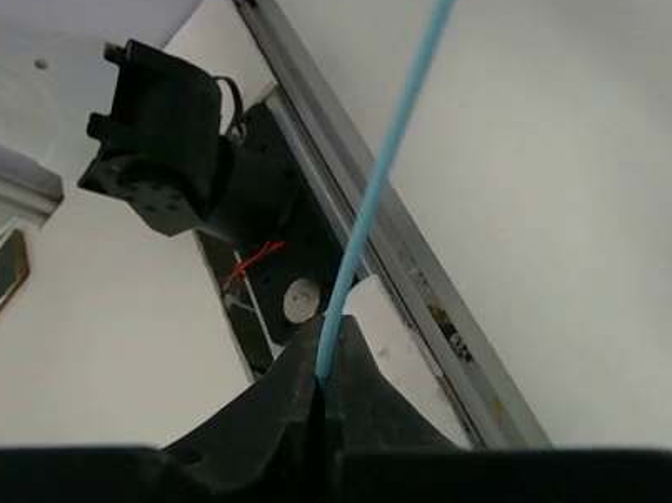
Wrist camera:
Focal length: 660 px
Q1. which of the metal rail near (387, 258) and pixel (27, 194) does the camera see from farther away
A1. pixel (27, 194)

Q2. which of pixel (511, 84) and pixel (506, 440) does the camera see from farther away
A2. pixel (511, 84)

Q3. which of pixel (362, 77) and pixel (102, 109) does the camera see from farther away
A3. pixel (362, 77)

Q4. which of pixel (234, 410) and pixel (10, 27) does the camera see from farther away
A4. pixel (10, 27)

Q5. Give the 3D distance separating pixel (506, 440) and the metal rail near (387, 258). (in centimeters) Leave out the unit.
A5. 12.9

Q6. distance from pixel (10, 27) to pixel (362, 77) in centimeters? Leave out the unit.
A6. 22.4

